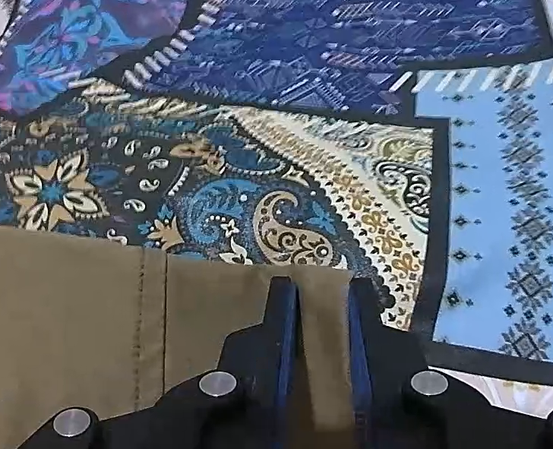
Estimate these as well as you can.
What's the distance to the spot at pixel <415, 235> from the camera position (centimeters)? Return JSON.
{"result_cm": 15.5}
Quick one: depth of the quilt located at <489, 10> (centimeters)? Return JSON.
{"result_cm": 21.8}
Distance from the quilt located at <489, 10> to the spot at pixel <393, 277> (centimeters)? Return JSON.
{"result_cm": 17.0}
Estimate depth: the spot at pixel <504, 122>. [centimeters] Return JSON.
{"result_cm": 18.2}
